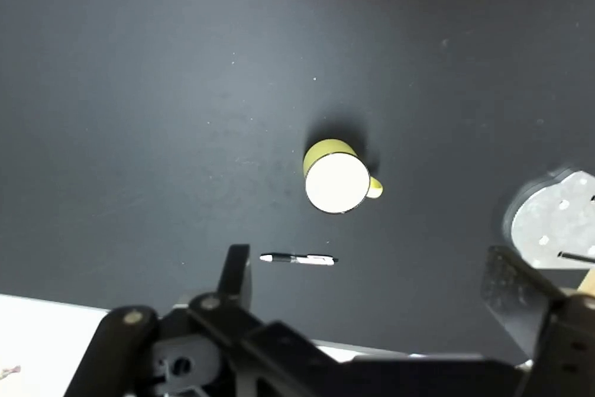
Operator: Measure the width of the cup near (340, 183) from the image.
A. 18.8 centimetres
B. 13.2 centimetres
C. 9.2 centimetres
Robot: C
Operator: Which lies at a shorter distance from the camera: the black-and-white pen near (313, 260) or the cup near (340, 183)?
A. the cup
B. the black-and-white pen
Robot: A
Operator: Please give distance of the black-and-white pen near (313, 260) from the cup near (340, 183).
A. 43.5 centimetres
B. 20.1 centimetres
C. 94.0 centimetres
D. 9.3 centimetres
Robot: B
